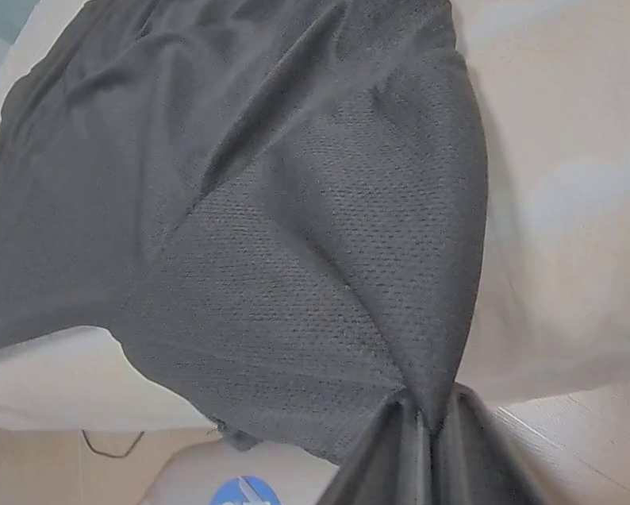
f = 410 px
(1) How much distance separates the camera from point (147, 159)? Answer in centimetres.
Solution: Roughly 21 cm from the viewpoint.
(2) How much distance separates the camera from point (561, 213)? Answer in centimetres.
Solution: Approximately 11 cm.
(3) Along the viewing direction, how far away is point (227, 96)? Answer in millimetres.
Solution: Point (227, 96) sits about 189 mm away.
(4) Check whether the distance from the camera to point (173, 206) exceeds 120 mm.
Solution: yep
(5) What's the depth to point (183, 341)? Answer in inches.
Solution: Roughly 6 in from the viewpoint.
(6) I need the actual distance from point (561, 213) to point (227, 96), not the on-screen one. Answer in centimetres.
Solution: It's about 15 cm.
